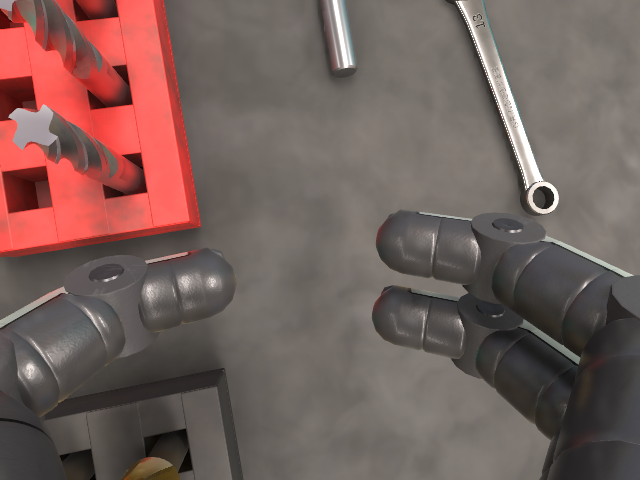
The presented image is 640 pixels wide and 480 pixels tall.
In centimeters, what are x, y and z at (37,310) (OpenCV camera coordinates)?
(-5.7, 1.4, 8.6)

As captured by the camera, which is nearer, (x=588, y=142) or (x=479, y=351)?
(x=479, y=351)

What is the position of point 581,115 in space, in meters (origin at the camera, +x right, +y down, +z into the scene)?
(0.173, -0.083, 0.281)

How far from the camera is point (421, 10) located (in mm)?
272

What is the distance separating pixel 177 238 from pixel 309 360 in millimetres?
107

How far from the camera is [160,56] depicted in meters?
0.219

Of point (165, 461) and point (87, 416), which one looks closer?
point (165, 461)

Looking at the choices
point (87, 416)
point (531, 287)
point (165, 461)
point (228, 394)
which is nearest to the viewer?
point (531, 287)

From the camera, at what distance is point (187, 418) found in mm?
213

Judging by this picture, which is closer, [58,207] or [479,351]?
[479,351]

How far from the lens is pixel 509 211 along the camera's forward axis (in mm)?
273

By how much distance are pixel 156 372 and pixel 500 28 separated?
305 mm

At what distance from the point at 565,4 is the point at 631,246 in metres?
0.167

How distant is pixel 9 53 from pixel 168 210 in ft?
0.362

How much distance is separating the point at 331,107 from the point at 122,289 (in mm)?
200

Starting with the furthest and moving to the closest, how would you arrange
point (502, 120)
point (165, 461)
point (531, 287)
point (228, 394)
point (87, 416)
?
point (502, 120), point (228, 394), point (87, 416), point (165, 461), point (531, 287)

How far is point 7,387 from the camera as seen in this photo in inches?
2.89

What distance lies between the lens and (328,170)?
0.261m

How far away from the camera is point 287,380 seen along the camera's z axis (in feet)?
0.832

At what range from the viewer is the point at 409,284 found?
0.866ft

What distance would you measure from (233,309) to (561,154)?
9.18 inches

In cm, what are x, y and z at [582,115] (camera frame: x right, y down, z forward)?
(17.4, -8.3, 28.1)

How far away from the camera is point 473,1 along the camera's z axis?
0.270m
